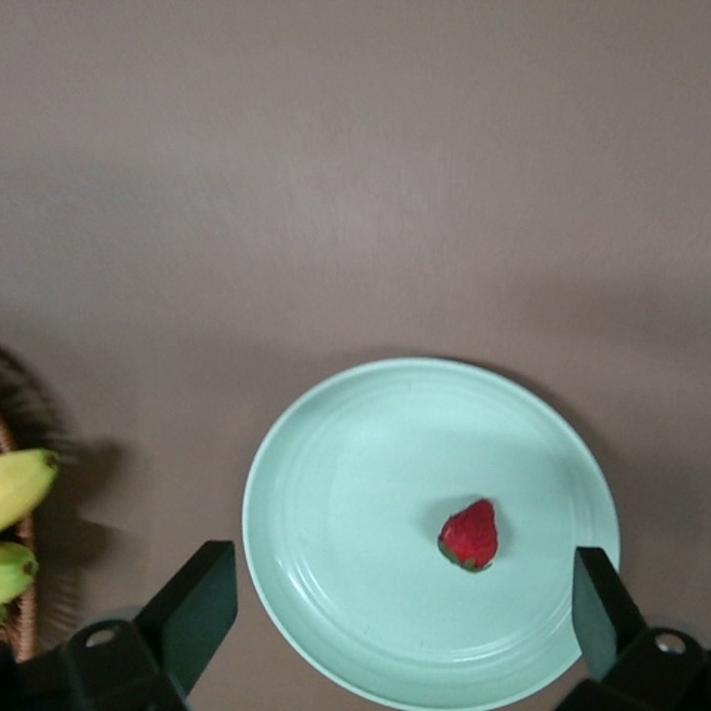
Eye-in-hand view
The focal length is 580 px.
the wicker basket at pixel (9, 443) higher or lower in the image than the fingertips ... higher
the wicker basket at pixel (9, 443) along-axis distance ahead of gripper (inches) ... 5.9
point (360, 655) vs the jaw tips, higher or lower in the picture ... lower
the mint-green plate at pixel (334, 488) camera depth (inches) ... 12.7
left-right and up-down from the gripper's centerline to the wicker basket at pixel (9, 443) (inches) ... left by 9.0, up by 0.2
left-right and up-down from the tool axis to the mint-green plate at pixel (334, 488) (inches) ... left by 2.0, down by 0.9
